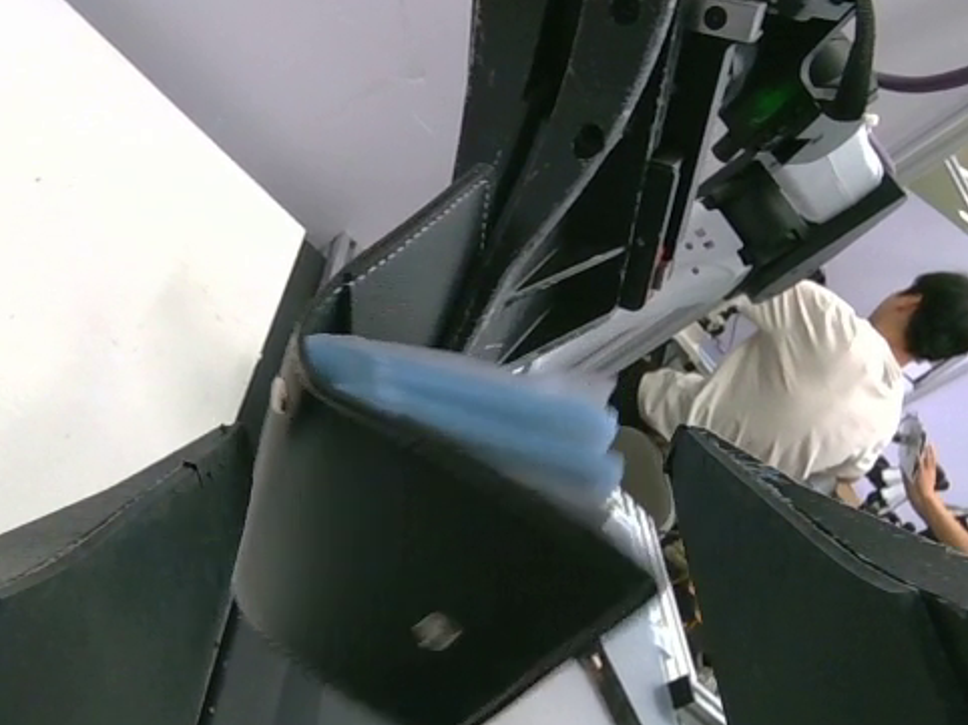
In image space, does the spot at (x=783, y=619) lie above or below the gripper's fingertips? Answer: Below
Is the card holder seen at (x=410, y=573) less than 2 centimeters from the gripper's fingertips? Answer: No
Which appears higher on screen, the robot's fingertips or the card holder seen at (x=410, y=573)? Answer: The robot's fingertips
